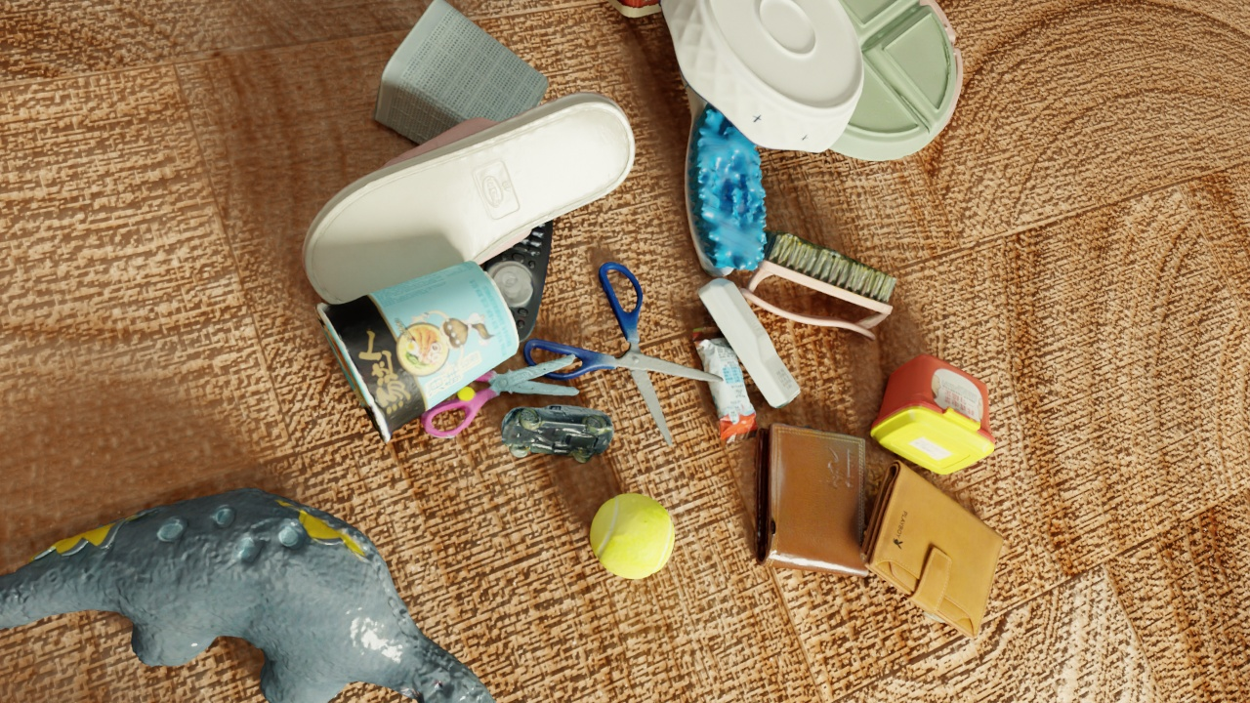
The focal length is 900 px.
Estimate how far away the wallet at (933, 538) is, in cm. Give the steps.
Edge pixels: (896, 461), (973, 637)
Actual size parallel to the image plane ≈ 16.8 cm
Size in pixels = √((973 - 896)² + (637 - 461)²) = 192 px
Depth = focal length × actual size / size in pixels = 900 × 16.8 / 192 = 78.8 cm
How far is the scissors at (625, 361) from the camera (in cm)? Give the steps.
Edge pixels: (601, 265), (720, 383)
Actual size parallel to the image plane ≈ 14.0 cm
Size in pixels = √((720 - 601)² + (383 - 265)²) = 168 px
Depth = focal length × actual size / size in pixels = 900 × 14.0 / 168 = 75.0 cm
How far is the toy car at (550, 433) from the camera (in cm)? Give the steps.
Edge pixels: (501, 428), (613, 437)
Actual size parallel to the image plane ≈ 8.9 cm
Size in pixels = √((613 - 501)² + (437 - 428)²) = 112 px
Depth = focal length × actual size / size in pixels = 900 × 8.9 / 112 = 71.5 cm
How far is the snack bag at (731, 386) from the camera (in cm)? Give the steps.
Edge pixels: (709, 328), (740, 437)
Actual size parallel to the image plane ≈ 9.8 cm
Size in pixels = √((740 - 709)² + (437 - 328)²) = 113 px
Depth = focal length × actual size / size in pixels = 900 × 9.8 / 113 = 78.1 cm
